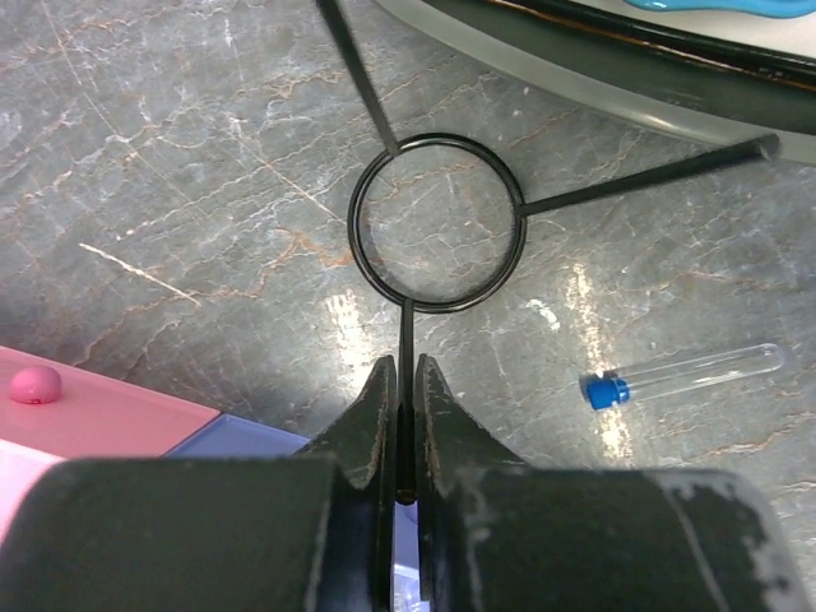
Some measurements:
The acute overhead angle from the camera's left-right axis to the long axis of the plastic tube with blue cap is 12°.
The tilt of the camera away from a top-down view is 9°.
